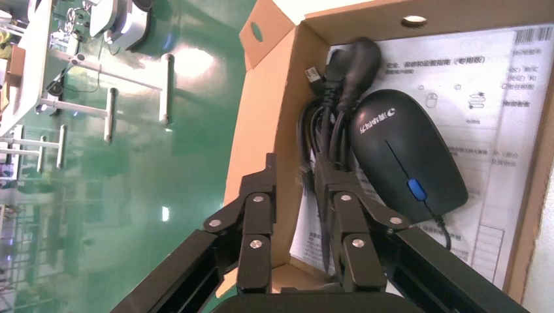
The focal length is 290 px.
What's the camera depth reading for the point at (139, 43)?
The point at (139, 43) lies at roughly 216 centimetres from the camera.
When you look at this photo, can you tell me which of the two, the point at (206, 72) or the point at (170, 22), is positioned farther away from the camera that took it?
Between the point at (206, 72) and the point at (170, 22), the one lying at greater depth is the point at (170, 22).
what is distance of the point at (144, 47) to the camera
The point at (144, 47) lies at roughly 210 centimetres from the camera.
I want to know how far the point at (145, 15) is from the camera.
The range from the camera to the point at (145, 15) is 210 centimetres.
If I drew a straight line from the point at (177, 111) to the point at (144, 47), how long would it be?
Between the point at (177, 111) and the point at (144, 47), the distance is 72 centimetres.
